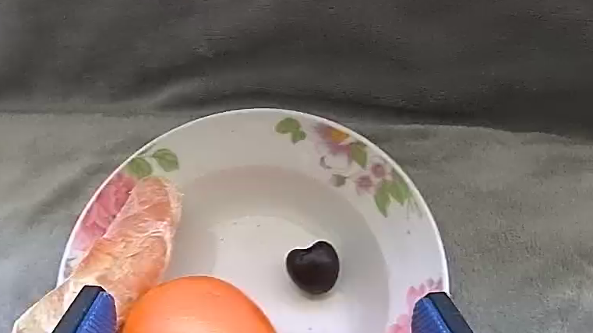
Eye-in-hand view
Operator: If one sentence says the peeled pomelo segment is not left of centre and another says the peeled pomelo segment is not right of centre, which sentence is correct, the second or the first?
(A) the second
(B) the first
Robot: (A)
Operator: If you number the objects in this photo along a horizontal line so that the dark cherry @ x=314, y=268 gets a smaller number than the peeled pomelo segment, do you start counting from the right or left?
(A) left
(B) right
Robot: (B)
